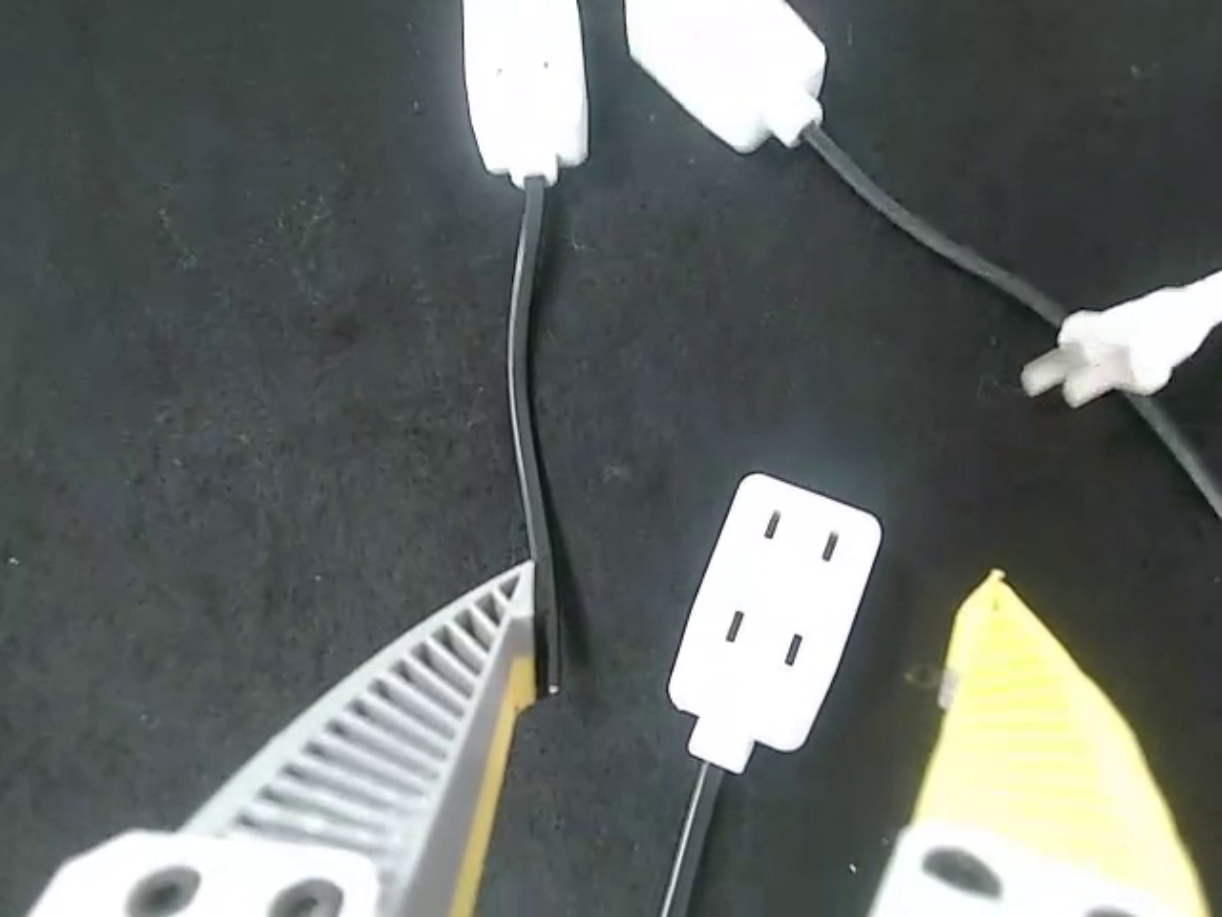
Does the white socket measure wider than 66 millimeters across? (Y/N) -> N.
How long would a straight line from the loose plug near (x=1125, y=344) to the white socket near (x=776, y=640) be? -> 92 millimeters.
In the real world, how long is the white socket? -> 56 millimeters.
What's the distance to the loose plug from the camera position? -> 174 millimeters.
What depth would a depth sensor at the camera report for the white socket? -> 164 millimeters.
